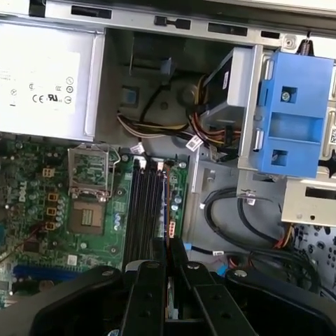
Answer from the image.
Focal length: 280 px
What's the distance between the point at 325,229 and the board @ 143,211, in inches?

8.0 in

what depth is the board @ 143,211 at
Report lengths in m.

0.341 m

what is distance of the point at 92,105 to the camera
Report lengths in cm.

19.5 cm

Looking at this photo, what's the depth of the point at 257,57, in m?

0.195 m

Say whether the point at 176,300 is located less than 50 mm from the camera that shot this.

no

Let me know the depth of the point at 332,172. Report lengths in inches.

8.2 in

